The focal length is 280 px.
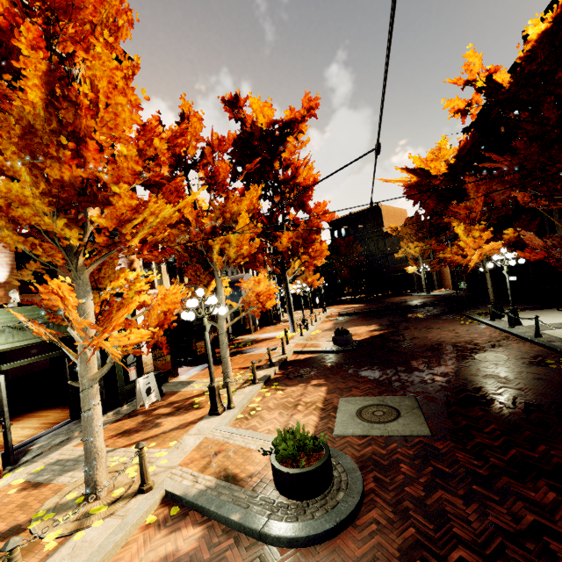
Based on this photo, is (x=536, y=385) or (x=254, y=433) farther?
(x=536, y=385)

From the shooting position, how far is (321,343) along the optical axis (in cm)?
1552

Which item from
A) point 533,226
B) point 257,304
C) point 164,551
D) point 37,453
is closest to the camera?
point 164,551

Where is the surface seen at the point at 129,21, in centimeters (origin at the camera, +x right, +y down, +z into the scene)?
(-352, -603, 653)

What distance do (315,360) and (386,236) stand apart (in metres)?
36.6

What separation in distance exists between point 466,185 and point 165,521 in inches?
724

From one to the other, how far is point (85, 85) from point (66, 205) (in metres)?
1.79

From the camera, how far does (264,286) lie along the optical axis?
33.6ft

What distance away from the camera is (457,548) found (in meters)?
3.49

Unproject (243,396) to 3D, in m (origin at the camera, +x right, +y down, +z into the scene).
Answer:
(-1.23, 3.82, 9.29)

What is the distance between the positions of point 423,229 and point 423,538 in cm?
3823

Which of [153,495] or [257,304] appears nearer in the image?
[153,495]

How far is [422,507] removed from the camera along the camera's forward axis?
13.7 feet

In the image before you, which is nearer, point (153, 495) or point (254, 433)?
point (153, 495)

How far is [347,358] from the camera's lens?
1238 cm

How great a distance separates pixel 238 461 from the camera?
5.77m

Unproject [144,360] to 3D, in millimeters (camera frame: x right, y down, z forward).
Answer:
(-5281, 3073, 10867)

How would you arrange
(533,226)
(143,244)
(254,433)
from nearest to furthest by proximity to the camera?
1. (143,244)
2. (254,433)
3. (533,226)

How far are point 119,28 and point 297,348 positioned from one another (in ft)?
44.9

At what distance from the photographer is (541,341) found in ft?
34.1

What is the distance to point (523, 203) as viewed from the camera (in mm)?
10195

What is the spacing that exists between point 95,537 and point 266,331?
743 inches

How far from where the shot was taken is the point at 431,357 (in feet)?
35.5
